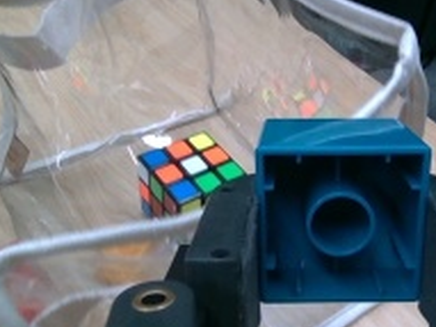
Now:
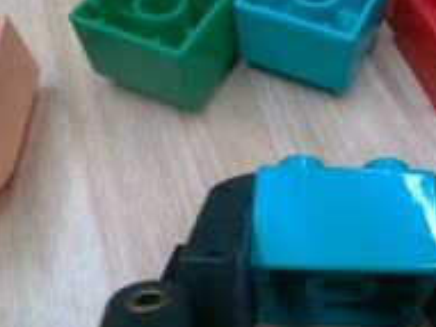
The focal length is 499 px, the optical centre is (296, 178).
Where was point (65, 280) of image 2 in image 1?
out of view
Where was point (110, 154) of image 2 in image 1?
out of view
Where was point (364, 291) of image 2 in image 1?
on the gripper
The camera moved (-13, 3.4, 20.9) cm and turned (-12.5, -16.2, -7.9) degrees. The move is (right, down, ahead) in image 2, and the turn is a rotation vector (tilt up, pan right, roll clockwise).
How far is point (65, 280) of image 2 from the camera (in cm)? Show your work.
In image 1: out of view, so can't triangulate
Estimated depth ≈ 10.9 cm
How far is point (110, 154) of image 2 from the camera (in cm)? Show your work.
In image 1: out of view, so can't triangulate
Estimated depth ≈ 12.6 cm
